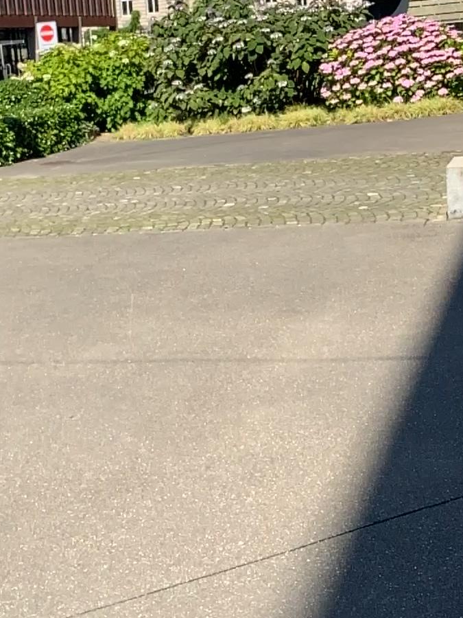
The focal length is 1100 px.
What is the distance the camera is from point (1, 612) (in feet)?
10.2

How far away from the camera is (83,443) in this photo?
14.5 ft

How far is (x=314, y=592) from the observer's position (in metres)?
3.12

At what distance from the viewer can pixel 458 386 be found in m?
4.71

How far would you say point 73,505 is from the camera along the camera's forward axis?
3.81 m

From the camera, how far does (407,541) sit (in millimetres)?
3364

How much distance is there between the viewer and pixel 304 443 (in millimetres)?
4235

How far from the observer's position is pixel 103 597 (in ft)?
10.4
